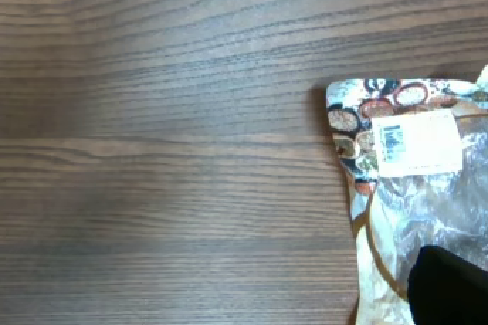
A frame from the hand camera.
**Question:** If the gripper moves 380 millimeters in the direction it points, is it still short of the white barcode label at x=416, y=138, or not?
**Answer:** no

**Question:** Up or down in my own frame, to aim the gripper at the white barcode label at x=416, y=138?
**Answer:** In the end effector's frame, pointing straight at the white barcode label at x=416, y=138 requires the gripper to move down.

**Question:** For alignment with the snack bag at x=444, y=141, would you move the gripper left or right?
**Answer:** Should be right.

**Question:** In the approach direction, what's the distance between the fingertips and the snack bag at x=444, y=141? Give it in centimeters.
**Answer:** The snack bag at x=444, y=141: 17.6 centimeters.

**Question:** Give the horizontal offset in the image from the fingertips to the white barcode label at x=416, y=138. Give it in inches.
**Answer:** For the white barcode label at x=416, y=138: 5.6 inches to the right.

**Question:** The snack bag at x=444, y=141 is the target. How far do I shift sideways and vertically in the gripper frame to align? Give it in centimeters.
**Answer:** The in-plane displacement from the gripper axis to the snack bag at x=444, y=141 amounts to 15.9 centimeters to the right and 7.5 centimeters down.

